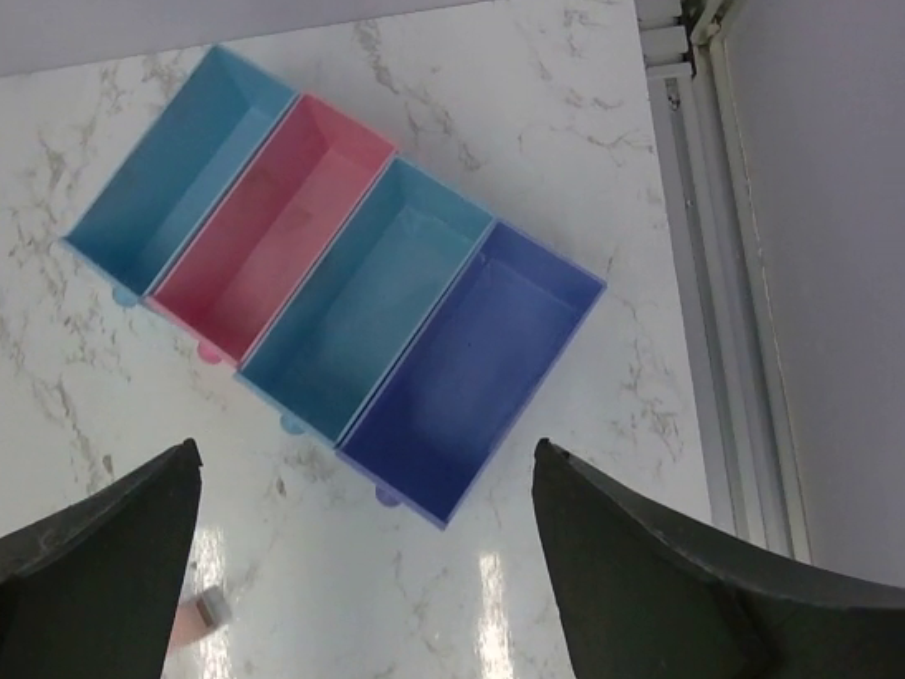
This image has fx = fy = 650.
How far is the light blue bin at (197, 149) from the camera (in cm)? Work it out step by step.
Actual size ≈ 17.6 cm
Edge pixels: (102, 272), (258, 69)
Size in pixels = √((258 − 102)² + (272 − 69)²) = 256 px
Depth = focal length × actual size ÷ size in pixels = 650 × 17.6 ÷ 256 = 44.7 cm
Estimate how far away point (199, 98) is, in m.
0.436
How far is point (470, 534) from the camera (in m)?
0.422
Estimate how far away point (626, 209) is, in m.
0.440
